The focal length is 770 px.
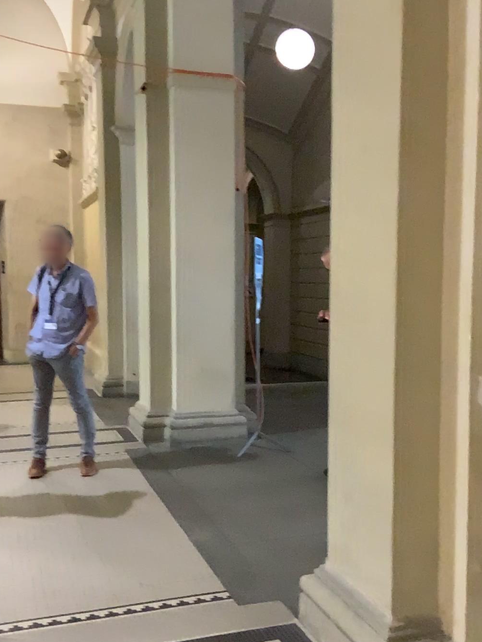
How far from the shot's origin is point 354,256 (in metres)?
2.87

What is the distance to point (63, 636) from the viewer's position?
123 inches

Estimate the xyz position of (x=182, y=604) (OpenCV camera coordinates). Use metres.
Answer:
(-0.26, 1.28, 3.44)

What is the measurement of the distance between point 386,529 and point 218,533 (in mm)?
1819

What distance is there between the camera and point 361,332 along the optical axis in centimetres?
286

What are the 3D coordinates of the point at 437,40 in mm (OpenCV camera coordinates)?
(663, -945, 2588)

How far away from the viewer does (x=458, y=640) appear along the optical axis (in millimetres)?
2590

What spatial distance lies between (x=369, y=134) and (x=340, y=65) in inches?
10.9

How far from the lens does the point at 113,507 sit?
4767 millimetres

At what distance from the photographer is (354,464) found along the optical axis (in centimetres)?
289

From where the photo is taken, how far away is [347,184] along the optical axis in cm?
283

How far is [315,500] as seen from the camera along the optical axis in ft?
16.1

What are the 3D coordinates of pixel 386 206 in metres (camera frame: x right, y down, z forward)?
(0.52, -0.41, 2.74)

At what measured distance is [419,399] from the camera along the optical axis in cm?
267
